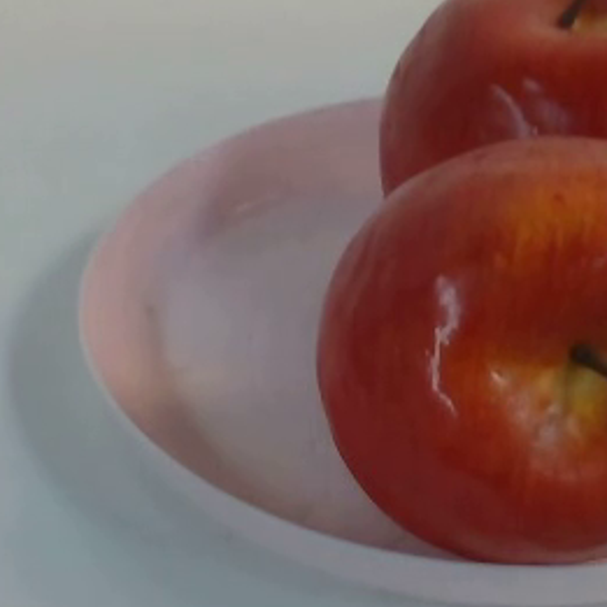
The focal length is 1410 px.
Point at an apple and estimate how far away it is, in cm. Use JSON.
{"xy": [552, 345], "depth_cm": 24.5}
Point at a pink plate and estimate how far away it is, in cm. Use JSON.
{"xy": [201, 291], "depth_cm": 36.3}
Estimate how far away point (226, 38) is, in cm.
47.9
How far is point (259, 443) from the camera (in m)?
0.32
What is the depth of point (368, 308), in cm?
25.7
